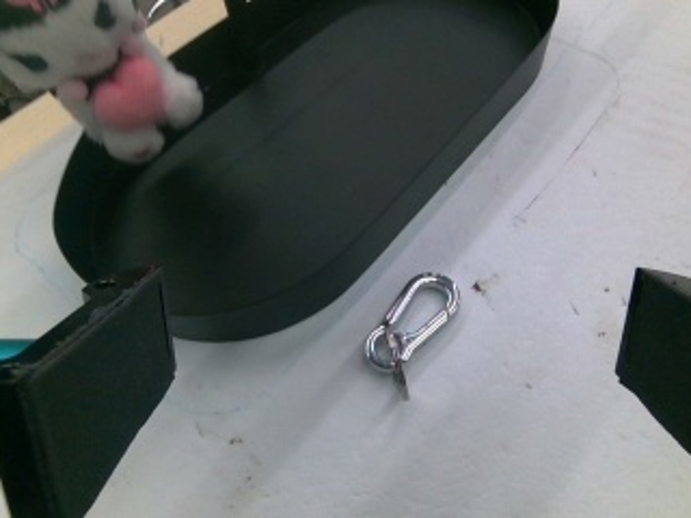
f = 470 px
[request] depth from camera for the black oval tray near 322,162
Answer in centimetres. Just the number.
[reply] 24.1
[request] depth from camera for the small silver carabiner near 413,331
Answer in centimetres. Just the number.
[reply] 19.2
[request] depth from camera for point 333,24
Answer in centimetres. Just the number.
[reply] 30.0
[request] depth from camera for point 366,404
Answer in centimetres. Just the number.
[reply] 17.8
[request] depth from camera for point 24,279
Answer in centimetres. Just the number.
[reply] 22.3
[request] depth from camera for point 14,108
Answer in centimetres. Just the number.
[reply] 131.8
